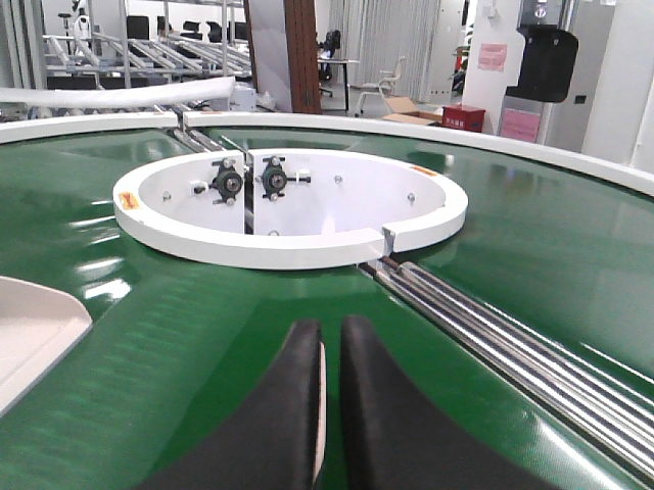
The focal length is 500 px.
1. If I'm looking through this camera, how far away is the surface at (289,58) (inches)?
I'd estimate 81.2 inches.
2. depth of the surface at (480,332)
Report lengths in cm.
About 58.3 centimeters from the camera.
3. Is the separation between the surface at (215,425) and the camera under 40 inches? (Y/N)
Y
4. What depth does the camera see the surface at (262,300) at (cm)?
It's 61.9 centimeters away.
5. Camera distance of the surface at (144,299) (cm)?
Roughly 60.4 centimeters.
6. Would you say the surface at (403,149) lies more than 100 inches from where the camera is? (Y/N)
N
